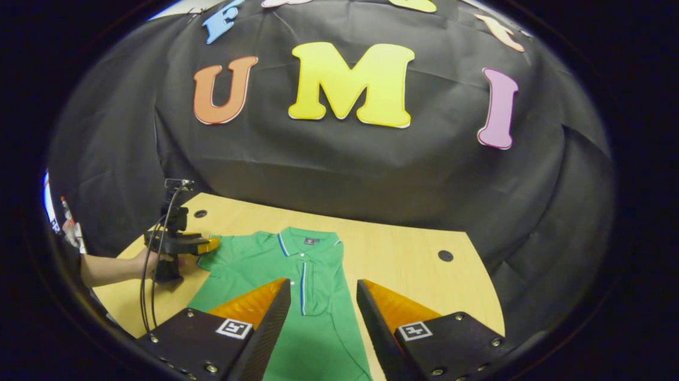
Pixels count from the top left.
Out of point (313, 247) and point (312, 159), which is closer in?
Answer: point (313, 247)
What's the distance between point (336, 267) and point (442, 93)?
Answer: 59.9cm
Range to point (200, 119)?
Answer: 54.9cm
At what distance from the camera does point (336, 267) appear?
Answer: 42.2cm
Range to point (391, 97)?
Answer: 45.1cm
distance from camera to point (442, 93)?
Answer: 41.0cm
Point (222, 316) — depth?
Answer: 6.8cm
